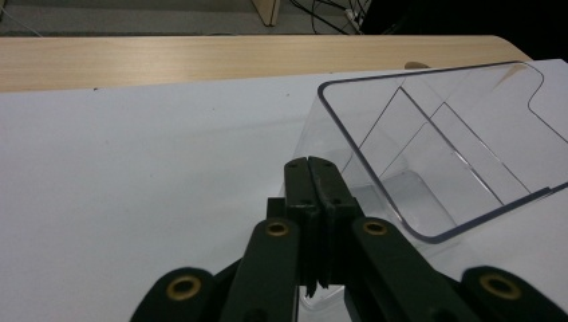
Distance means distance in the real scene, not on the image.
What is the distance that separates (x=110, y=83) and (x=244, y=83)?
0.113 meters

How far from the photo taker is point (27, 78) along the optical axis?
0.228m

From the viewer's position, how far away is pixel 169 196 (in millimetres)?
174

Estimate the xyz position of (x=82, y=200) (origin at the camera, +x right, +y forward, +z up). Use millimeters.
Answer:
(-113, 161, -22)

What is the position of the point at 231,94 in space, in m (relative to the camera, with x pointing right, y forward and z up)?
(-0.043, 0.238, 0.054)

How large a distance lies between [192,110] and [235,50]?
4.81 inches

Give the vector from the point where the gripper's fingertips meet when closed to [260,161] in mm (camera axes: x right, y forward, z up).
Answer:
(-26, 90, 7)

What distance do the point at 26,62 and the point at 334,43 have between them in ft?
1.010

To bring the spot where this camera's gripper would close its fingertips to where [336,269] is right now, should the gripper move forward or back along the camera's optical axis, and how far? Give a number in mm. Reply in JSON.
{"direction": "back", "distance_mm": 42}

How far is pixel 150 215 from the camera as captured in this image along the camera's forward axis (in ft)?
0.540

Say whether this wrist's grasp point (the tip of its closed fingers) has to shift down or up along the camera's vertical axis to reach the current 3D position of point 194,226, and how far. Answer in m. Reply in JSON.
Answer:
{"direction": "down", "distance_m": 0.030}

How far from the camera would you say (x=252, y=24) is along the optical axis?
1.586 metres

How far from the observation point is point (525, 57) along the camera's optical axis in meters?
0.457

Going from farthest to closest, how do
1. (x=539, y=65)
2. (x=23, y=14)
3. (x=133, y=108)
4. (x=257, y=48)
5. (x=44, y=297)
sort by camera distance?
1. (x=23, y=14)
2. (x=539, y=65)
3. (x=257, y=48)
4. (x=133, y=108)
5. (x=44, y=297)

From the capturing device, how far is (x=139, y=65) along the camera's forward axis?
10.43 inches

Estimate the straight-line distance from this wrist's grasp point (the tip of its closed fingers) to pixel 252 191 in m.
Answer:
0.081

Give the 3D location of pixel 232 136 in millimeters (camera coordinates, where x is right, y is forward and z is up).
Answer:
(-37, 212, 18)

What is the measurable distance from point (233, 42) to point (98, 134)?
0.602 feet

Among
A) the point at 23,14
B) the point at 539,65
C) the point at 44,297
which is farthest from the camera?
the point at 23,14

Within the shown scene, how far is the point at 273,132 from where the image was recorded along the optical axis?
0.223m

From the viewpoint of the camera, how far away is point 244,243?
0.546 ft

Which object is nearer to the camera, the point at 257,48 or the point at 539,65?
the point at 257,48

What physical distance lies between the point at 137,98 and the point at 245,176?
0.102 metres

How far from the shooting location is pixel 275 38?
1.114ft

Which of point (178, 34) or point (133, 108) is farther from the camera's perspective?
point (178, 34)

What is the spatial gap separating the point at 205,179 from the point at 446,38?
0.439 meters
